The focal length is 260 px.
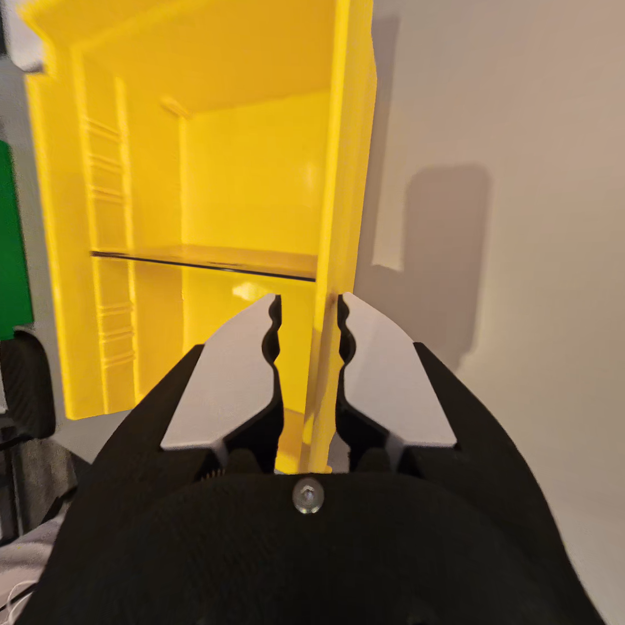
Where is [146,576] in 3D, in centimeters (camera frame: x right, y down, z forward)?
(-2.6, 4.1, 4.1)

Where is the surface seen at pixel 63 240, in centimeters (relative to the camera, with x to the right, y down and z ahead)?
(-18.0, -5.2, 19.0)

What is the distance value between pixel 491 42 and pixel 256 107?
159 millimetres

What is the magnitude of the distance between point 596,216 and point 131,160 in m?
0.32

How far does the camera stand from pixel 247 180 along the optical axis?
0.729 feet

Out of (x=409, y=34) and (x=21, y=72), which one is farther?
(x=21, y=72)

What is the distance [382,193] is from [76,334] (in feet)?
0.84

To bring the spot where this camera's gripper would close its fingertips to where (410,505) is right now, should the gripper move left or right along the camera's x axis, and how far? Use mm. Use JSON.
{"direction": "right", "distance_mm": 20}

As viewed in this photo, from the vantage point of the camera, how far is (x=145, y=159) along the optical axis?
0.728 feet

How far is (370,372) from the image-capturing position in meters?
0.08

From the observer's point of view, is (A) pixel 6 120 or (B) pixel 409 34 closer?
(B) pixel 409 34

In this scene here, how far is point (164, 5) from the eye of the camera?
14.4 centimetres

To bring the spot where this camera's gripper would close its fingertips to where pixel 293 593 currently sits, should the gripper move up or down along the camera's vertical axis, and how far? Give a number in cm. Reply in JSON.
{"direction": "down", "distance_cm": 4.9}

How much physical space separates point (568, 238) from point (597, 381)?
0.286ft

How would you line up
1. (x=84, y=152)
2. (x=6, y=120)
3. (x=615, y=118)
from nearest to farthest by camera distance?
(x=615, y=118), (x=84, y=152), (x=6, y=120)

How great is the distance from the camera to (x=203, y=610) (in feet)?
0.12

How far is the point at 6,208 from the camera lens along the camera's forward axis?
38.0 cm

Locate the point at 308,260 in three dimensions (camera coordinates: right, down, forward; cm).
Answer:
(-0.3, -4.1, 20.6)

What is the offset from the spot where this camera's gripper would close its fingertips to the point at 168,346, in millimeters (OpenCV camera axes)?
(-147, 42, 126)

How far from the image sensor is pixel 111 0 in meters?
0.14

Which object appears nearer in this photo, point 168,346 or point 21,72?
point 168,346

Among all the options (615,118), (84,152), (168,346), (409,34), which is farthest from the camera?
(168,346)

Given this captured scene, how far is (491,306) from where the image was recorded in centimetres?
17.2

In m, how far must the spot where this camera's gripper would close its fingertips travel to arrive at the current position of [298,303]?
0.07

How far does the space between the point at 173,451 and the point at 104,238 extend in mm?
219

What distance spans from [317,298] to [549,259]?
146 millimetres

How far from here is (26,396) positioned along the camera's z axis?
43.8 cm
